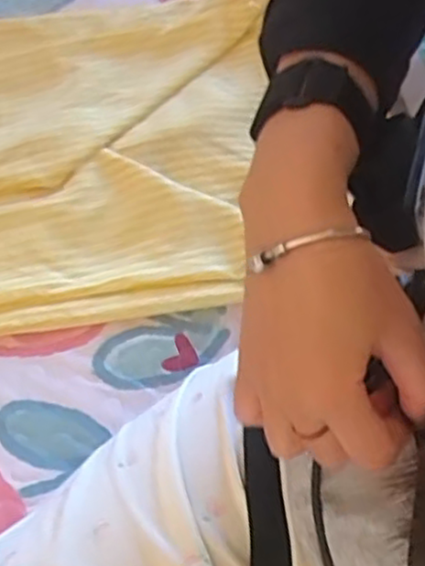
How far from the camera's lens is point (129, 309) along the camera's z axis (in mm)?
559

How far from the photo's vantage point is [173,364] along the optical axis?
0.555m

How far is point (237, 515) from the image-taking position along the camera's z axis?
404mm

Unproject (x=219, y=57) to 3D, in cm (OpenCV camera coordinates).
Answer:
(0.7, -21.7, 67.0)

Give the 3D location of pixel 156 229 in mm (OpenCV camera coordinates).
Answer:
(-47, -44, 582)

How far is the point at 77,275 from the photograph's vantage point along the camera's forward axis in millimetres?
572

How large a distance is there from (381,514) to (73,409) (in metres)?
0.278

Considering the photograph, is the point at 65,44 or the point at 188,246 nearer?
the point at 188,246

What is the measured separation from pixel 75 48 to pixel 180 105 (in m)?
0.120

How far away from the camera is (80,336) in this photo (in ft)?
1.809

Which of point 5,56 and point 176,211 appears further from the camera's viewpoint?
point 5,56

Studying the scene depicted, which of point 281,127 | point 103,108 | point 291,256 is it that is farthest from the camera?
point 103,108

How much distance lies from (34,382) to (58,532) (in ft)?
0.484

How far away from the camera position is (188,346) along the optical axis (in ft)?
1.840

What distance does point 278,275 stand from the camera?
295 millimetres

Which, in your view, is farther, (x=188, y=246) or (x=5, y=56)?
(x=5, y=56)

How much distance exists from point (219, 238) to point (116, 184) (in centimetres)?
10.0

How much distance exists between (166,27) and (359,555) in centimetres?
52.5

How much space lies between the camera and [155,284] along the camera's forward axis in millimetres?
563

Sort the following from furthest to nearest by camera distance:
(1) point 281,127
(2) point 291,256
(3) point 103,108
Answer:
(3) point 103,108
(1) point 281,127
(2) point 291,256

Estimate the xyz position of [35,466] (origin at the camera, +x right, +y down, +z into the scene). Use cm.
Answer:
(-13.0, 13.5, 51.3)

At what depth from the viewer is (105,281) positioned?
1.854ft

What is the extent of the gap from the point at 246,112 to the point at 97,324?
237mm
